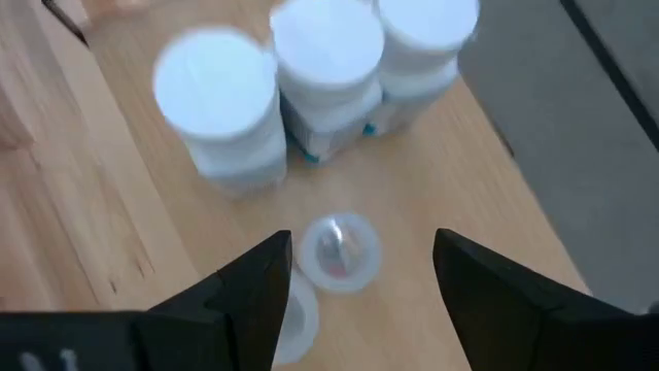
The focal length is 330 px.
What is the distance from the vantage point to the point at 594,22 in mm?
1498

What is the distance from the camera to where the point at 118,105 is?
0.185 m

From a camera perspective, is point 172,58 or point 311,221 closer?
point 172,58

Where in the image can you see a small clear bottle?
[338, 250]

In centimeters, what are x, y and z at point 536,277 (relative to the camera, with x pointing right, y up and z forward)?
(4.4, -1.9, 7.1)

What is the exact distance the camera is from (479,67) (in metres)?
1.382

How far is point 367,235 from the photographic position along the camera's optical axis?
129 mm

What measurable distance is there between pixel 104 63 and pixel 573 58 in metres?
1.800

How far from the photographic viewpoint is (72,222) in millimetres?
307

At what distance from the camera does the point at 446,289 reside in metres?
0.096

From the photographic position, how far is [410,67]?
135mm

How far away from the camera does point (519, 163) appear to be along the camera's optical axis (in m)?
1.324

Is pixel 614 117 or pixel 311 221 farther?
pixel 614 117

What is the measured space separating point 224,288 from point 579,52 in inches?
74.26

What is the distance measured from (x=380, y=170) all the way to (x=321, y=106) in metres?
0.077

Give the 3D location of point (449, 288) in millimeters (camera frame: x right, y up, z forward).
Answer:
(33, -28, 94)

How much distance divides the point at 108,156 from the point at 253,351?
0.328 m
